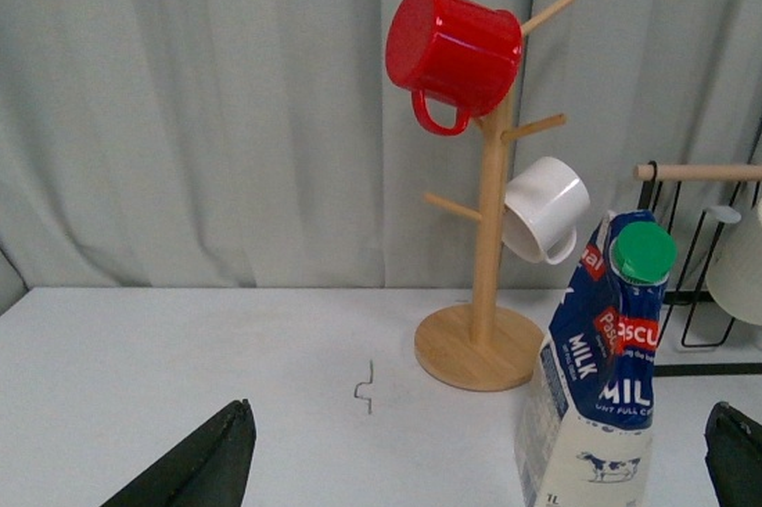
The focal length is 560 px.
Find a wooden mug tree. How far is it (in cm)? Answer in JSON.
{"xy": [480, 347], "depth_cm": 50.8}
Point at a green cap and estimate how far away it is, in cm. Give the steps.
Position in the image: (643, 252)
Opposite edges: (618, 235), (669, 269)
Size in the image = sqrt((669 - 618)**2 + (269 - 235)**2) = 61 px
Physical size ~ 2.9 cm
Distance from the camera = focal length * physical size / size in the image = 560 * 2.9 / 61 = 26.6 cm
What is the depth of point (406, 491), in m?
0.388
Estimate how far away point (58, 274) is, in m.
0.601
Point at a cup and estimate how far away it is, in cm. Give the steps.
Position in the image: (547, 197)
Opposite edges: (525, 260), (559, 161)
Size in the image = sqrt((559 - 525)**2 + (260 - 161)**2) = 105 px
Physical size ~ 8.8 cm
Distance from the camera = focal length * physical size / size in the image = 560 * 8.8 / 105 = 46.9 cm
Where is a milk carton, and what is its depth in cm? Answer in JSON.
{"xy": [588, 416], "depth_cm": 29.5}
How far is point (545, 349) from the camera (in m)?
0.365
